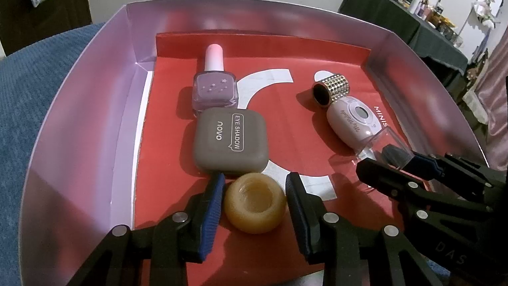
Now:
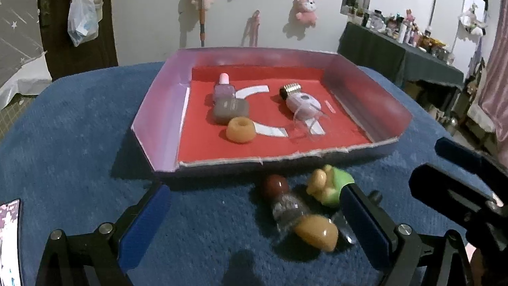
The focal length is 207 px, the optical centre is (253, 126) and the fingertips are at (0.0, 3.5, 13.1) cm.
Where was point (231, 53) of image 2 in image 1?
[224, 9]
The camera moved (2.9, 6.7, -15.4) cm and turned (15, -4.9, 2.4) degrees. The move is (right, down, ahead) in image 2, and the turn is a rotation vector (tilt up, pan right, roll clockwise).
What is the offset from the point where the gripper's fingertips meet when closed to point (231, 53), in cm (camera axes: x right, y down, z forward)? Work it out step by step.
Same point in image 1: (224, 9)
Lens distortion: too large to triangulate
Depth: about 34.3 cm
Right of the camera: about -4.0 cm
Down from the camera: about -12.6 cm
Offset = (right, down, depth) - fingertips = (-4.0, -12.6, 34.3) - (0.0, 3.5, 13.1) = (-4.0, -16.1, 21.2) cm
Between the fingers? no
